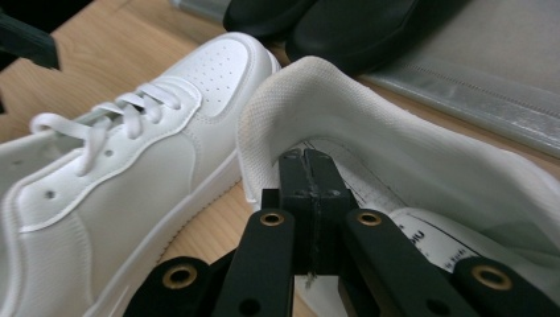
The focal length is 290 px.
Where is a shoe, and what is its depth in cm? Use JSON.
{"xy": [103, 194], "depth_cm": 14.3}
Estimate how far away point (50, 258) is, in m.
0.13
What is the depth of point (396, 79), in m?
0.22
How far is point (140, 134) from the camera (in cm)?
15.8
